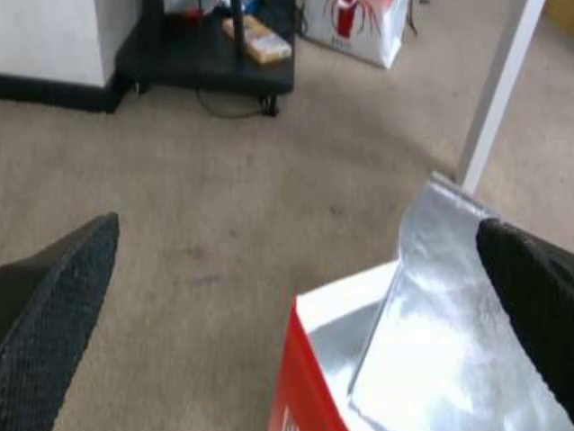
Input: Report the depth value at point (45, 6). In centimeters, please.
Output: 84.3 centimeters
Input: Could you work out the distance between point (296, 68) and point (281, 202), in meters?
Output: 0.475 meters
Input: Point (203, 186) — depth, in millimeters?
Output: 835 millimeters
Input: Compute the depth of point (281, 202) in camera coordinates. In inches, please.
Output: 32.9 inches
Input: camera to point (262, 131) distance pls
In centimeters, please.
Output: 98.2 centimeters
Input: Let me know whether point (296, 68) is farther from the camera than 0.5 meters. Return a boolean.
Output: true
